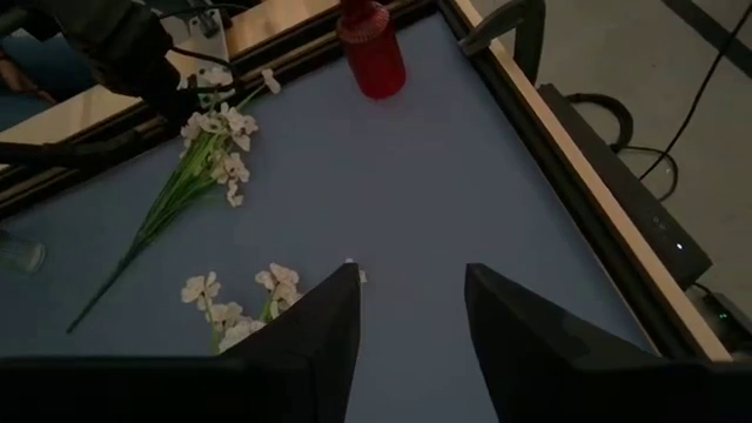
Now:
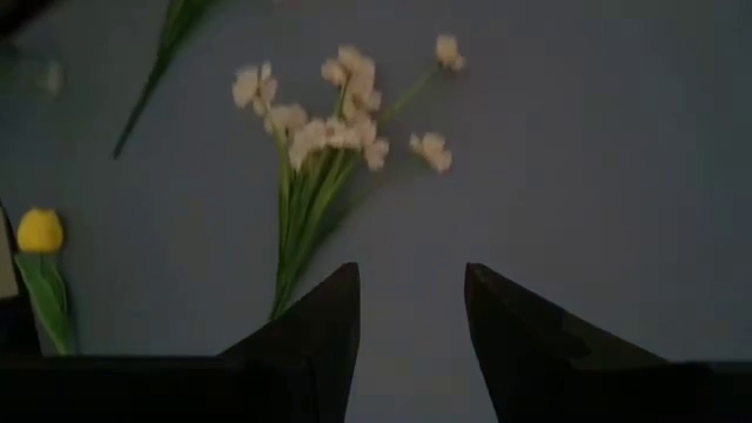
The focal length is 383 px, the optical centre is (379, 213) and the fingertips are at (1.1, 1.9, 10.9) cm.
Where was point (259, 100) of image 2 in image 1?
[202, 298]
